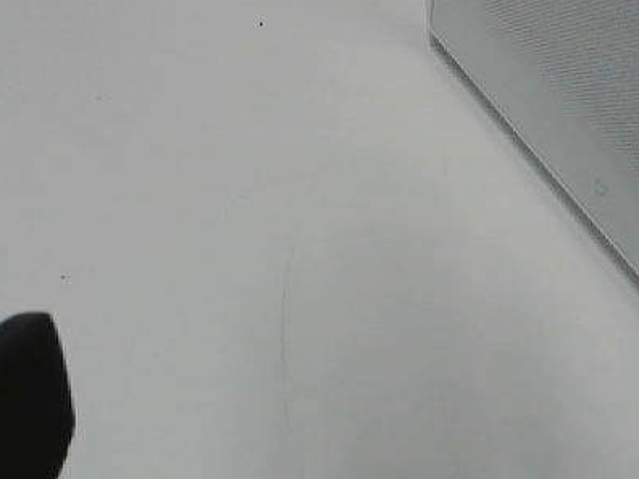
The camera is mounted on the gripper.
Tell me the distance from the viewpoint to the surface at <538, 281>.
16.7 inches.
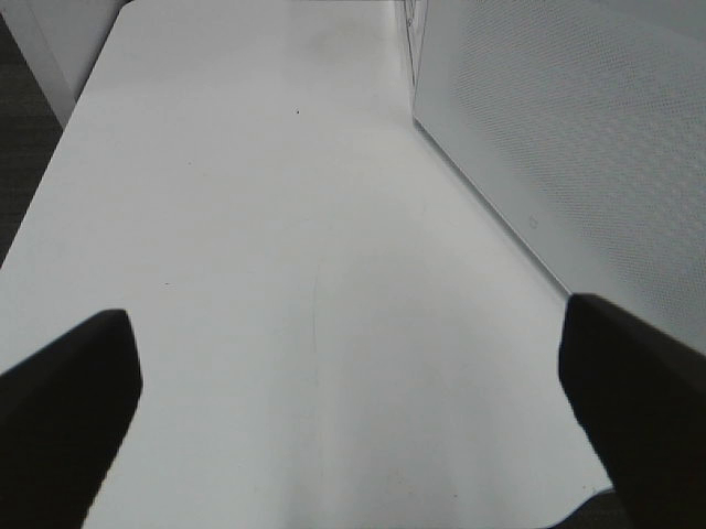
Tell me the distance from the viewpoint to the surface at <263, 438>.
14.0 inches.
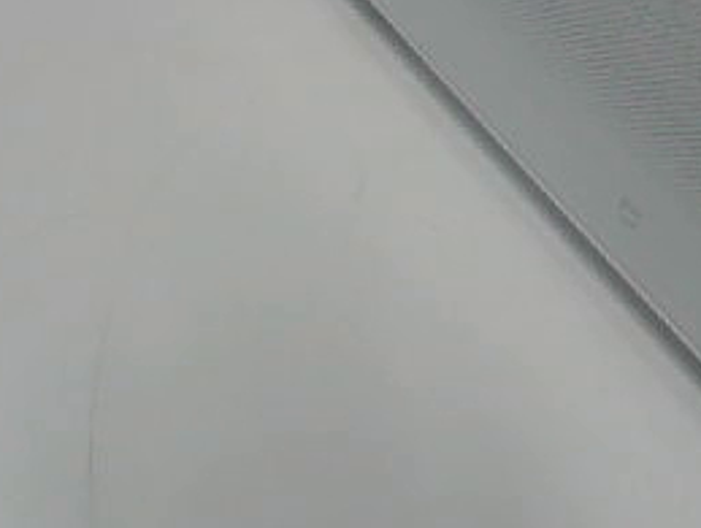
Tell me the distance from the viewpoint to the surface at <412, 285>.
17.7 inches.
